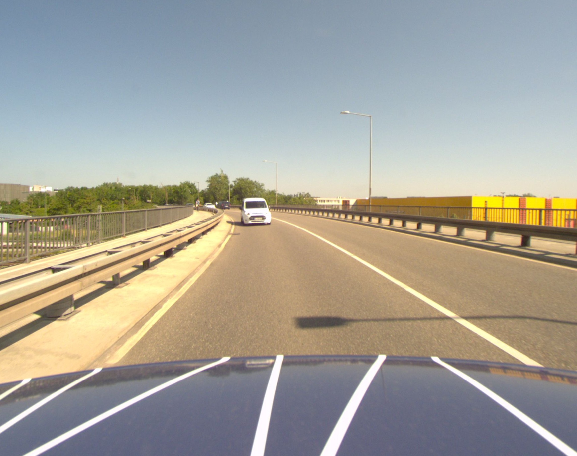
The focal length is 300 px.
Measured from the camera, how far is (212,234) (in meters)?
13.9

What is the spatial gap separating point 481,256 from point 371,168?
17.4 meters

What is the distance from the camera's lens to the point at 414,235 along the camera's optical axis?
1322cm

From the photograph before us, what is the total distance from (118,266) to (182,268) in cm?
276

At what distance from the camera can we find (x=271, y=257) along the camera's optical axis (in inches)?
353

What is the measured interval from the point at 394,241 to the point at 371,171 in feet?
47.2

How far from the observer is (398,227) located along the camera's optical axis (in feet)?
54.5

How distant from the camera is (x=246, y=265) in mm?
7952

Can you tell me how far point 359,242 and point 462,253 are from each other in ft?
11.5

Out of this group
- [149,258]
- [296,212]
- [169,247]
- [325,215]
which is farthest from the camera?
[296,212]

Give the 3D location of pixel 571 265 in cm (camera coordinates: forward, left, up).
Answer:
(709, -638, -84)

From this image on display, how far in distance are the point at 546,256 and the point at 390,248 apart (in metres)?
4.01

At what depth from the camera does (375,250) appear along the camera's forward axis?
10.0m

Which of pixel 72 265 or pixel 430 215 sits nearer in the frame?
pixel 72 265

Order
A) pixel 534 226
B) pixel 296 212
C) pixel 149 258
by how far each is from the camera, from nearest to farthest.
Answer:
pixel 149 258 → pixel 534 226 → pixel 296 212

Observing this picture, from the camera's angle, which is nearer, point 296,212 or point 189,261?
point 189,261

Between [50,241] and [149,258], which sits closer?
[149,258]

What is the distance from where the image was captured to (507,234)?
879 centimetres

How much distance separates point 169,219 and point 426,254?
13.8 m

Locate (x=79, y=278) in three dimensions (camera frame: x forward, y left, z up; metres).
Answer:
(3.57, 2.47, -0.60)

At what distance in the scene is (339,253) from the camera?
9605 mm

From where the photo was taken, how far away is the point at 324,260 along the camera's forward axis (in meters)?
8.60

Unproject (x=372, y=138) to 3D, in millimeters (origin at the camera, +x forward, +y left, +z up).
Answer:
(24949, -6988, 7461)
